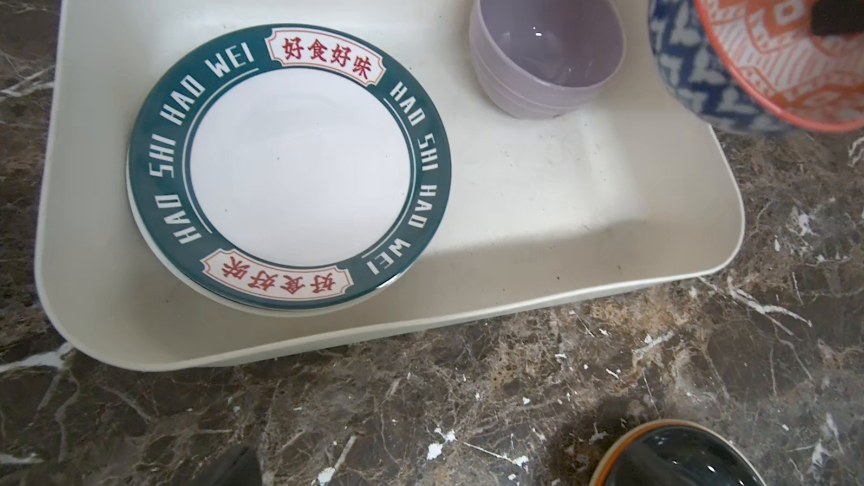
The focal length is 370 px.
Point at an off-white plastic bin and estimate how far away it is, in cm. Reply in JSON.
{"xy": [593, 205], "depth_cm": 29.7}
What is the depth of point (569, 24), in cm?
28.8
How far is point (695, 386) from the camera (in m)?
0.27
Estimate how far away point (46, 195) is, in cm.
14.8
